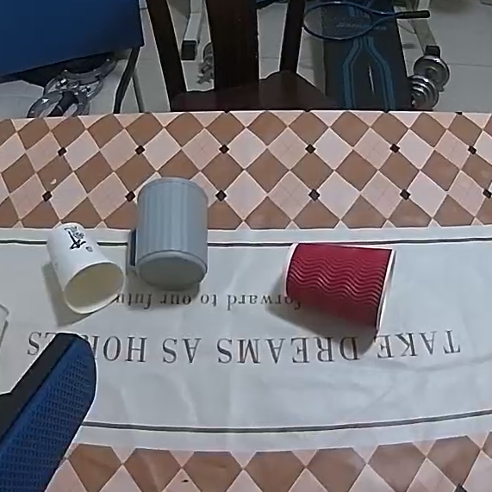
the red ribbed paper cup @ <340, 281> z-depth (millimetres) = 449
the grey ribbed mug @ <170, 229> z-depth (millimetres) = 467
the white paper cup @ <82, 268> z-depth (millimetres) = 439
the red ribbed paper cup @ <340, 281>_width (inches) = 3.5
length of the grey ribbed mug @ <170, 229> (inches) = 4.2
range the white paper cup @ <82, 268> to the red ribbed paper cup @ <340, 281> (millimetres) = 229
